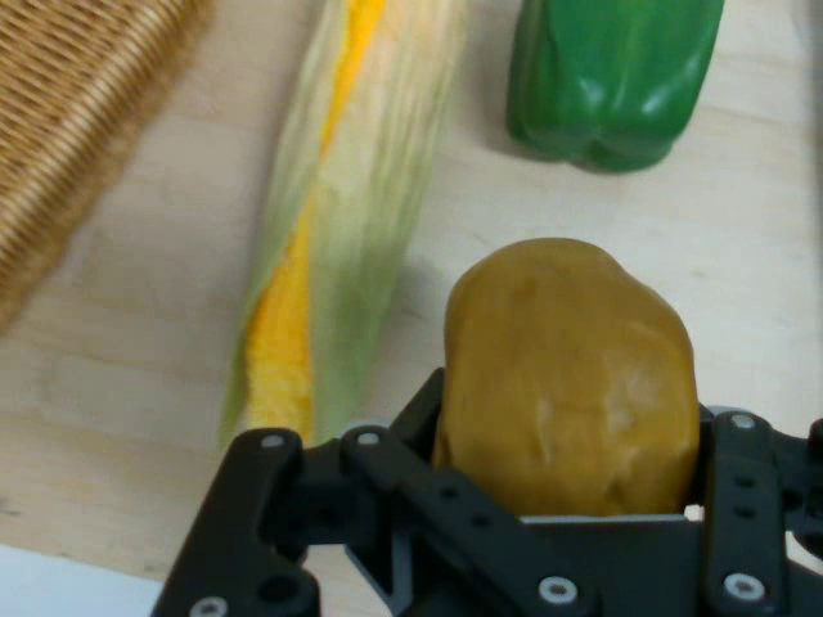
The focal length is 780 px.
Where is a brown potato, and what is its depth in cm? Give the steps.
Pixel: (567, 379)
Edge pixels: (445, 374), (695, 379)
Size in the image = √((695 - 445)² + (379 - 374)²) = 250 px
Actual size ≈ 4.9 cm
Depth = focal length · actual size / size in the image = 780 · 4.9 / 250 = 15.3 cm
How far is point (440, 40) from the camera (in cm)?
25.8
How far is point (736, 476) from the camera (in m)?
0.123
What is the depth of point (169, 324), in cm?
28.7
